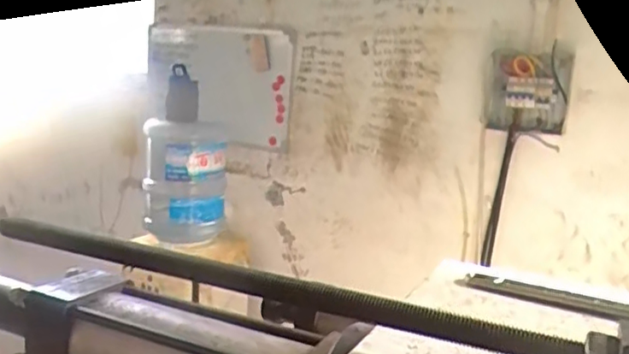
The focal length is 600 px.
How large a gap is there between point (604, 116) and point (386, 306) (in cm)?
122.7

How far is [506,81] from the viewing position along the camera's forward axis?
1452mm

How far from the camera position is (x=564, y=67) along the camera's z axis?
1448mm

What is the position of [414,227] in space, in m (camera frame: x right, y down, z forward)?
(0.283, 0.141, 1.679)

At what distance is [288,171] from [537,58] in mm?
761

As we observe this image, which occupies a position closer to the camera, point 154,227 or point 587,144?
point 587,144

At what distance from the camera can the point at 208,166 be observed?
1658 millimetres

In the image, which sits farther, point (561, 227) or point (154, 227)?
point (154, 227)

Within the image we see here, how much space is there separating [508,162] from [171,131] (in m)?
0.84

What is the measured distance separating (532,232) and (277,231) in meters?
0.74

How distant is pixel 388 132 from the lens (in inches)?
65.46

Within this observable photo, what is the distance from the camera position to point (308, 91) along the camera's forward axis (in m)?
1.75

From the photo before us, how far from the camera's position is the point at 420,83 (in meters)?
1.62

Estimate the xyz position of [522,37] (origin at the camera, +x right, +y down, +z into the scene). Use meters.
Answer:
(0.510, -0.343, 1.462)

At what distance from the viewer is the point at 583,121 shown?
1.48 metres

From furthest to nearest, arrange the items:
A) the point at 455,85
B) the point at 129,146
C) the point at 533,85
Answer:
the point at 129,146
the point at 455,85
the point at 533,85

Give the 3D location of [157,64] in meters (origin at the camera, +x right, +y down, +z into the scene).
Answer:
(-0.410, -0.294, 1.560)

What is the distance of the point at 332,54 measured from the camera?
1662 mm

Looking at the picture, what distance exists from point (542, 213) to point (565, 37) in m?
0.43

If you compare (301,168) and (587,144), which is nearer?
(587,144)

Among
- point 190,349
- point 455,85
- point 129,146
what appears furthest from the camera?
point 129,146

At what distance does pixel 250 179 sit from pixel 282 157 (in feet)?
0.39

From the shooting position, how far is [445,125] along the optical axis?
5.289 ft
